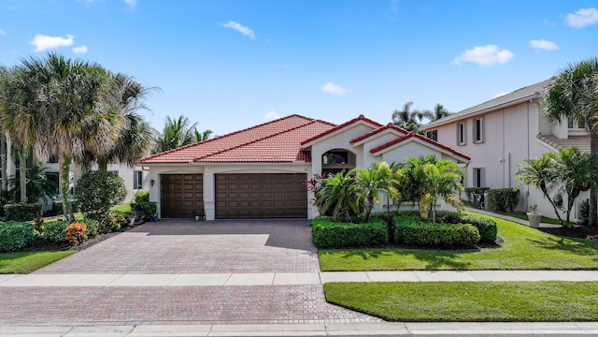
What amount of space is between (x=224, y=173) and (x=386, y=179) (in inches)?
357

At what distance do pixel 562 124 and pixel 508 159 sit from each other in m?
3.45

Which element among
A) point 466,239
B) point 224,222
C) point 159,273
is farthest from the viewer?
point 224,222

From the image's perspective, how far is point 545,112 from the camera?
1481 centimetres

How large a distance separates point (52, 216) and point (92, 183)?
926 centimetres

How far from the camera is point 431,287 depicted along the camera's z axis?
770 centimetres

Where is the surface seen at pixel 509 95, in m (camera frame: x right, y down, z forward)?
(13.92, -4.85, 22.67)

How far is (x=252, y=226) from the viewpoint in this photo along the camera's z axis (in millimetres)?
16109

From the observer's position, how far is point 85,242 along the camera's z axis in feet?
41.6

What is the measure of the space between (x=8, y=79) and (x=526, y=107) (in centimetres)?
2343

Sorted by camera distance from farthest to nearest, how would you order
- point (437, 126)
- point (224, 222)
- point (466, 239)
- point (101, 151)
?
point (437, 126), point (224, 222), point (101, 151), point (466, 239)

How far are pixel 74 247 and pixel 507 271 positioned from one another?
45.0 feet

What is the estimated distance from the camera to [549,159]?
13.8 metres

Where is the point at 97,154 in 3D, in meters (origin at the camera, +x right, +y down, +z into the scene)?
(-9.98, -0.67, 17.02)

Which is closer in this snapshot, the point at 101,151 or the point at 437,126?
the point at 101,151

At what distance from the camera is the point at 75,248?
11938 mm

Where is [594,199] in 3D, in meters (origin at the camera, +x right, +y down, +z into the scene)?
(12.04, 1.27, 13.98)

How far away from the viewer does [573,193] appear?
1366 cm

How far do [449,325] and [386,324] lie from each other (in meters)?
1.10

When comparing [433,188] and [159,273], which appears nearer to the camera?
[159,273]

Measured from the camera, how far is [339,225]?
11883 millimetres

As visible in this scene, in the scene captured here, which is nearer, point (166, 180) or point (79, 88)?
point (79, 88)

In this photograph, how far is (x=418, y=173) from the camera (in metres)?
12.4
